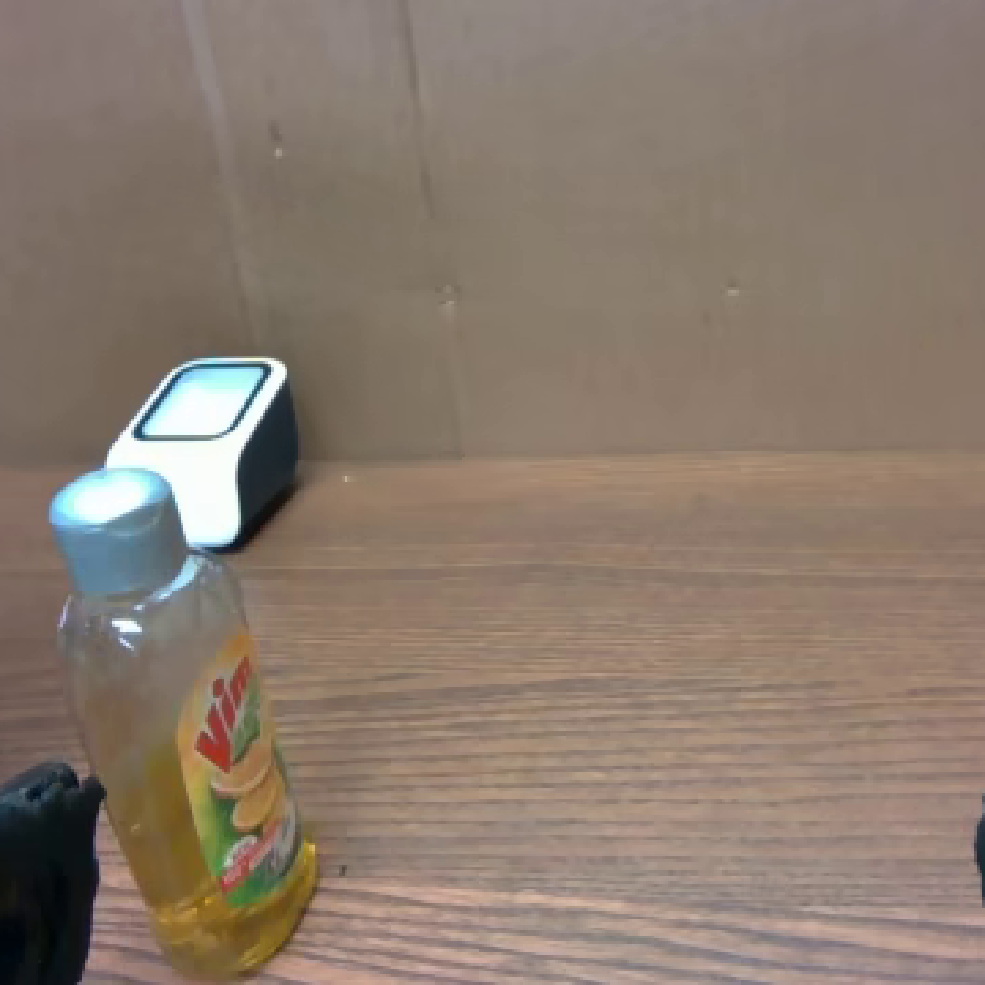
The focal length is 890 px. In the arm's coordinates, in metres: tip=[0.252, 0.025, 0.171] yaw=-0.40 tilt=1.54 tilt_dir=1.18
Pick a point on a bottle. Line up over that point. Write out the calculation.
Bottle: at (168, 696)
Spot straight below the gripper: below the picture
Offset right in the picture: about -0.117 m
Offset up in the picture: about 0.125 m
Picture right, in the arm's axes = (cos(yaw), sin(yaw)) = (cos(-0.40), sin(-0.40)) = (0.921, -0.389)
Picture up, in the arm's axes = (-sin(yaw), cos(yaw)) = (0.389, 0.921)
Move = offset right * picture right + offset up * picture up = -0.117 * (0.921, -0.389) + 0.125 * (0.389, 0.921) = (-0.059, 0.161) m
Goal = tip + move = (0.252, 0.025) + (-0.059, 0.161) = (0.193, 0.186) m
Length of the move = sqrt((-0.059)^2 + 0.161^2) = 0.171 m
Already lined up (within 0.02 m)? 0.171 >= 0.02, so no
